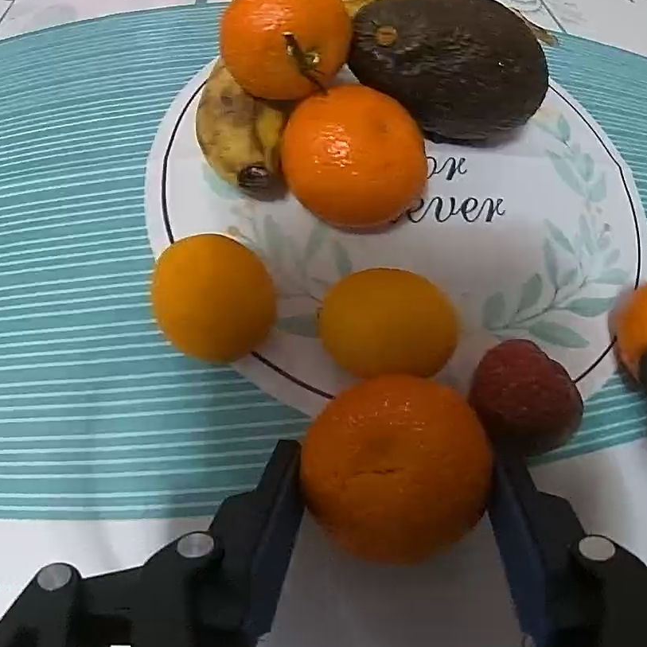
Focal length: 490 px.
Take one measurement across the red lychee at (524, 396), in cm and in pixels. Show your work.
Real size ~ 3.2 cm
Edges: (494, 346), (555, 448)
Apparent size = sqrt((555 - 494)**2 + (448 - 346)**2) = 119 px
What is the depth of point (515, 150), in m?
0.19
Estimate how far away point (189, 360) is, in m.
0.13
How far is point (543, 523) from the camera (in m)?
0.09
